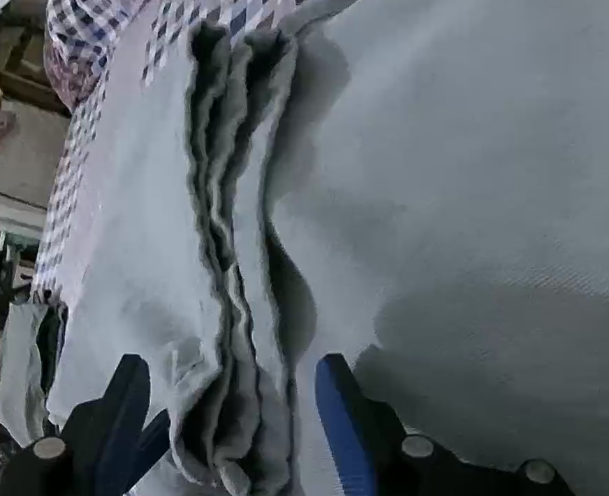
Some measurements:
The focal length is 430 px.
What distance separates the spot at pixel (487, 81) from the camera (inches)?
4.6 in
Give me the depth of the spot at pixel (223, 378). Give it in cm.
15.4 cm
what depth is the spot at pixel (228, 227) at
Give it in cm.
17.9 cm
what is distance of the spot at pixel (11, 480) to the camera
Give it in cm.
5.6 cm
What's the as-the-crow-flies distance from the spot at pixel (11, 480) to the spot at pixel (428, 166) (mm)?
136 mm
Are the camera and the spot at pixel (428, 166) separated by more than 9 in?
no
